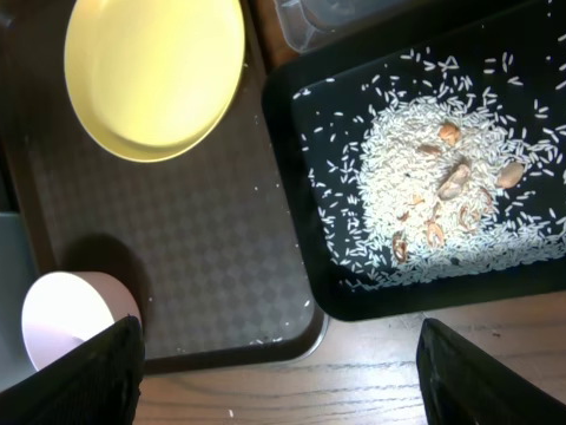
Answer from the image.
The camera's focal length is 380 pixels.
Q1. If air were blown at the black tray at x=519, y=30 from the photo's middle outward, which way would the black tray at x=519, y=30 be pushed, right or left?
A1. right

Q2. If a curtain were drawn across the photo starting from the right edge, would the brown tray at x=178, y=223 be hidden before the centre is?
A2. no

